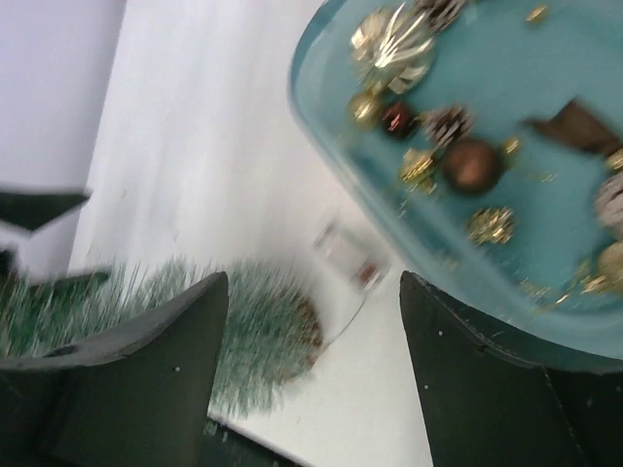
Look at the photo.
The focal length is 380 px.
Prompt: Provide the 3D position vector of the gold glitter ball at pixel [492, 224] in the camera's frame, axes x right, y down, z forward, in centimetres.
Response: (14.0, -0.9, 30.1)

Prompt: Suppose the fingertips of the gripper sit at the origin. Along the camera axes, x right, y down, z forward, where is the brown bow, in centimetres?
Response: (19.0, -9.6, 12.5)

